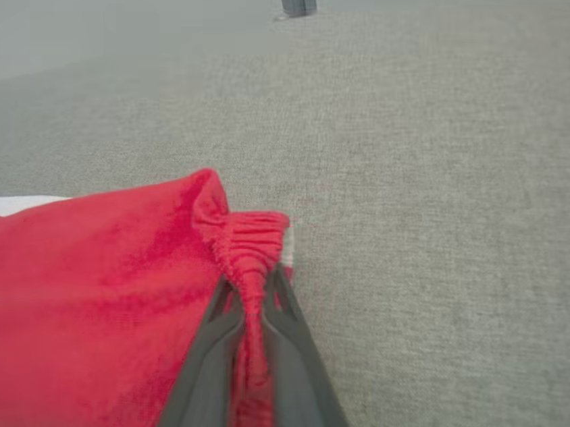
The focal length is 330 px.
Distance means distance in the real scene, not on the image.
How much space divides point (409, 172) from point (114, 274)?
0.459 feet

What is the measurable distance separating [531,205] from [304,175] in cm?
9.5

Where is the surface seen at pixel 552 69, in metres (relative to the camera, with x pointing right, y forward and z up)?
(0.142, 0.194, 0.077)

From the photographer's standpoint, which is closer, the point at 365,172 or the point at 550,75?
the point at 365,172

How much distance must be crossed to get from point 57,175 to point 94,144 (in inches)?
1.37

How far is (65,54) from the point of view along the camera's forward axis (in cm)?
71.8

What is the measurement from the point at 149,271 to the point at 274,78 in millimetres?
166

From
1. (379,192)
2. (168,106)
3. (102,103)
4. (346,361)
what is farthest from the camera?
(102,103)

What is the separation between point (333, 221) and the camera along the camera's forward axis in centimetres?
15.4

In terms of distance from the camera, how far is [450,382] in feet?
0.363

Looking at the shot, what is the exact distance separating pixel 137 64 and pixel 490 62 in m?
0.286

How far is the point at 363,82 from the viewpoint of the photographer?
21.5 cm

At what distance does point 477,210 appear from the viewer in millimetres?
146

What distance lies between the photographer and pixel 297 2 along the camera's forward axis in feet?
1.914

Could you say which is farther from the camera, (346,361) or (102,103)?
(102,103)

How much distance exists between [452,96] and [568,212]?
3.32 inches

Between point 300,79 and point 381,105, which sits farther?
point 300,79

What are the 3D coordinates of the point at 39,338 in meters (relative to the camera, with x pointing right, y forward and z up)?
(-0.095, 0.114, -0.048)

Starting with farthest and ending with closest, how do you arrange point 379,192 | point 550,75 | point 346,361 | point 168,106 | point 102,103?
point 102,103 > point 168,106 > point 550,75 > point 379,192 > point 346,361

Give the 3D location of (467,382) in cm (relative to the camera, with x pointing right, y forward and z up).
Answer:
(5.9, 11.0, -5.5)

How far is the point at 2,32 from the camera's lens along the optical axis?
2.268 ft

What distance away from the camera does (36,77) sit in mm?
372

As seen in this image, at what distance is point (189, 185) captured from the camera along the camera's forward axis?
0.137 meters
